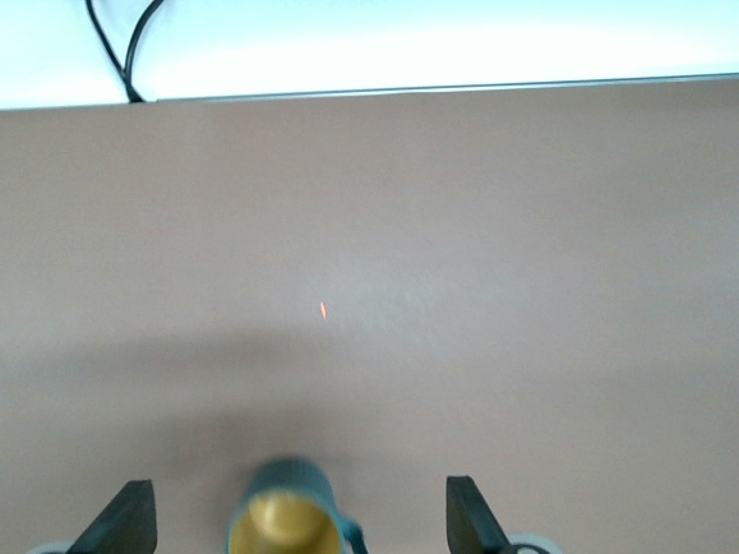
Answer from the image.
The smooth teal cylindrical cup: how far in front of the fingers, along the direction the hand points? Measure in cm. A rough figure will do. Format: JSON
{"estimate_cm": 24}

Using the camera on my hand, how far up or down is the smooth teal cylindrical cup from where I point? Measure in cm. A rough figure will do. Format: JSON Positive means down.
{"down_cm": 17}

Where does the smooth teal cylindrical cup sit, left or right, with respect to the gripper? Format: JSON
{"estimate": "left"}

